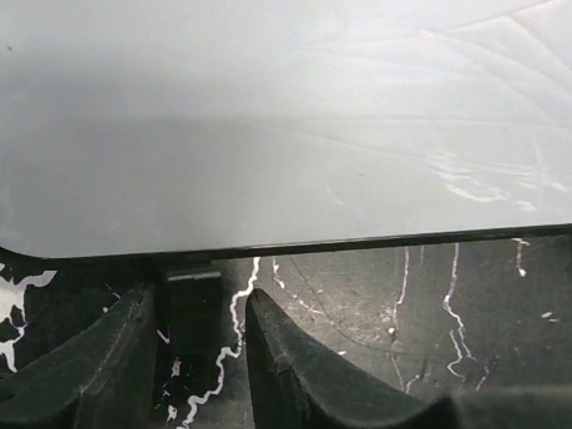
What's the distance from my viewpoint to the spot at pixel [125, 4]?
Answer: 3 inches
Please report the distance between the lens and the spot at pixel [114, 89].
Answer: 3 inches
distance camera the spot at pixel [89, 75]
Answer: 3 inches
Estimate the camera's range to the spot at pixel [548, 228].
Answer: 6 inches
